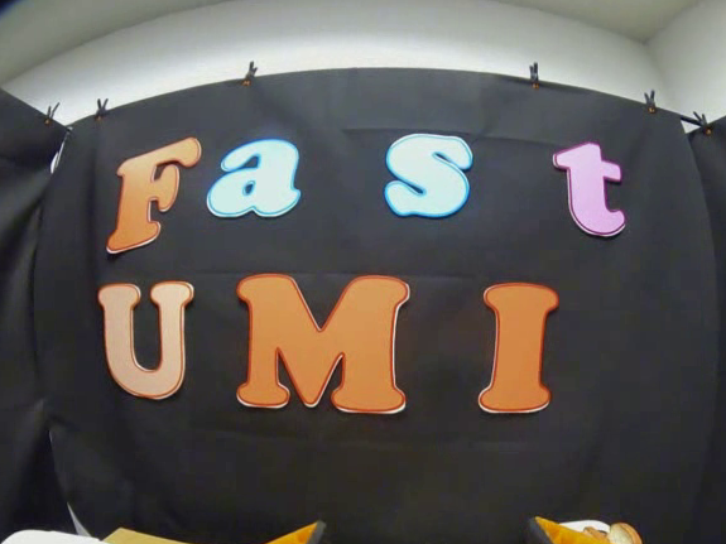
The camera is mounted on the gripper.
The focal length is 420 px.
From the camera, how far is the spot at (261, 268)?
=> Approx. 852 mm.
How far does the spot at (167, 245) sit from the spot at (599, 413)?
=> Approx. 1087 mm.
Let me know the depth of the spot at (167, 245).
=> Approx. 870 mm.
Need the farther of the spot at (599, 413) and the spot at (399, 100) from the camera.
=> The spot at (399, 100).
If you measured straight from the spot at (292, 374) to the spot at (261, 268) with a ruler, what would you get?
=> Approx. 262 mm.
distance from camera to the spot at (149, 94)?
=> Approx. 893 mm.
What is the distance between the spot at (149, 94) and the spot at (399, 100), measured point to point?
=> Approx. 674 mm.
